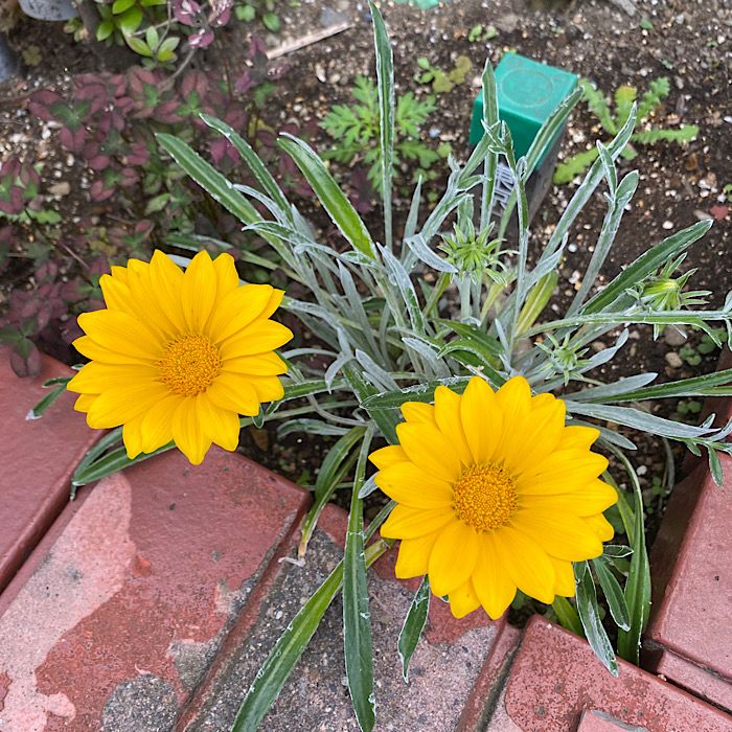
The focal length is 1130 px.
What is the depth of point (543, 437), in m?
0.368
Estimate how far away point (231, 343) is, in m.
0.388
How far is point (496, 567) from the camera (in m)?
0.371
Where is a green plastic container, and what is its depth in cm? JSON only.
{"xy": [524, 99], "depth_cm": 49.3}
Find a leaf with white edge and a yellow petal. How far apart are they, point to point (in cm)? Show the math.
Leaf with white edge: pixel (635, 575), depth ≈ 45.9 cm
Yellow petal: pixel (575, 500), depth ≈ 36.6 cm
Difference across the image ≈ 5.9 cm
Depth difference = 45.9 − 36.6 = 9.3 cm
Total distance = √(difference across the image² + depth difference²) = √(5.9² + 9.3²) = 11.0 cm
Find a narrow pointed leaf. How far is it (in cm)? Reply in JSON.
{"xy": [328, 193], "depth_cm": 43.2}
